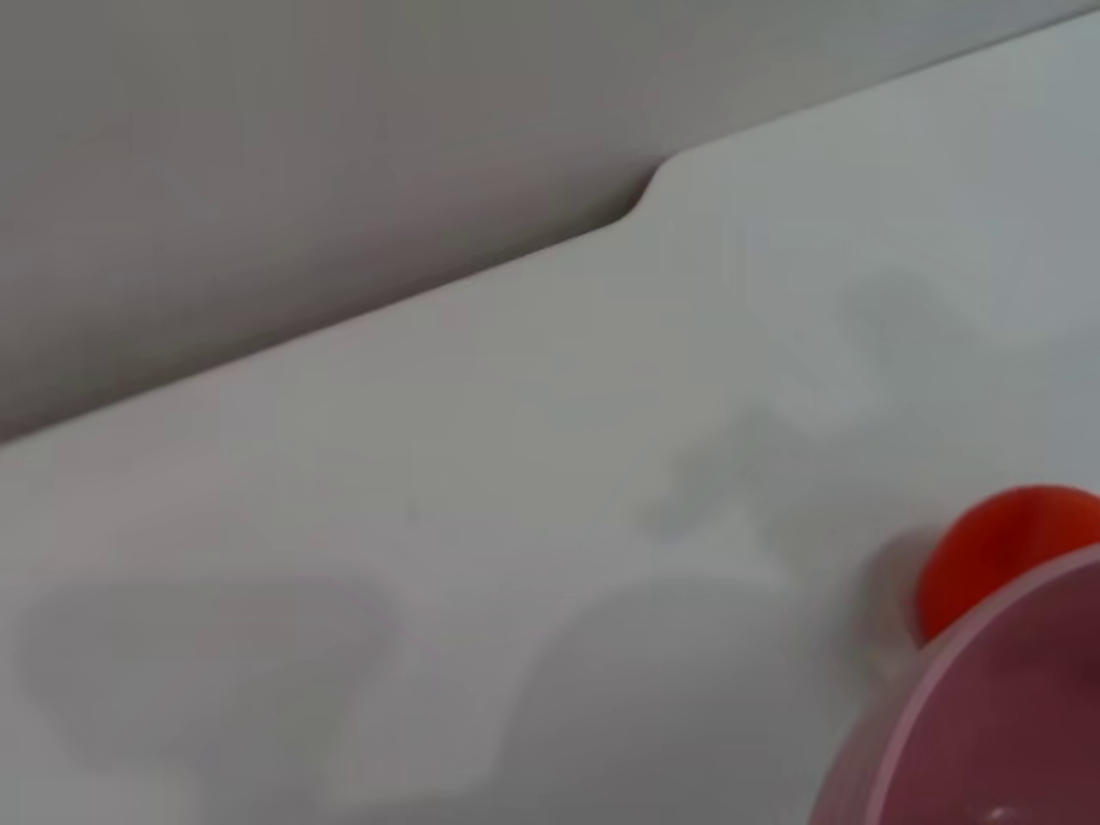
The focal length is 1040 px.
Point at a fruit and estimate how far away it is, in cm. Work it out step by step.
Position in the image: (1006, 554)
Edges: (917, 593), (1089, 493)
Size in the image = √((1089 − 917)² + (593 − 493)²) = 199 px
Actual size ≈ 6.3 cm
Depth = focal length × actual size / size in the image = 1040 × 6.3 / 199 = 32.9 cm
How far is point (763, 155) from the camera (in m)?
0.49
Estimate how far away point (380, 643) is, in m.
0.32
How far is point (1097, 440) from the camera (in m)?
0.42
